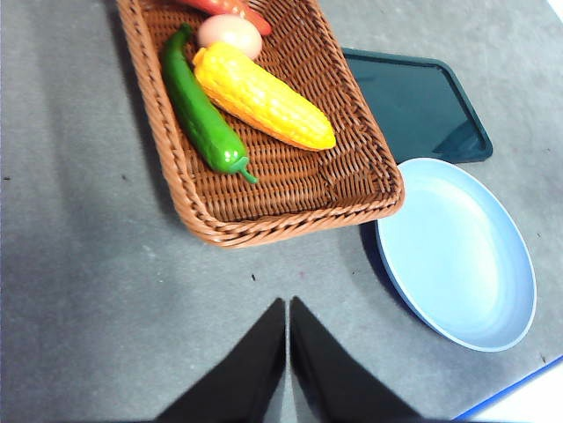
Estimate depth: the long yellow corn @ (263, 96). It's roughly 0.328 metres from the lens.
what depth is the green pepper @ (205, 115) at Roughly 0.308 metres from the viewpoint.
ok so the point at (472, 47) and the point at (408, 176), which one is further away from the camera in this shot Farther: the point at (472, 47)
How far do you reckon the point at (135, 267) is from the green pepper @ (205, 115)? Best guess: 0.124 metres.
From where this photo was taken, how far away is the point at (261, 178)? Around 0.347 metres.
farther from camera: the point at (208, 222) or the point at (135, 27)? The point at (135, 27) is deeper.
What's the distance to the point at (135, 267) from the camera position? The camera is 0.279 metres from the point at (135, 267).
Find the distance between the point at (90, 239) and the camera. That's 0.274 metres.
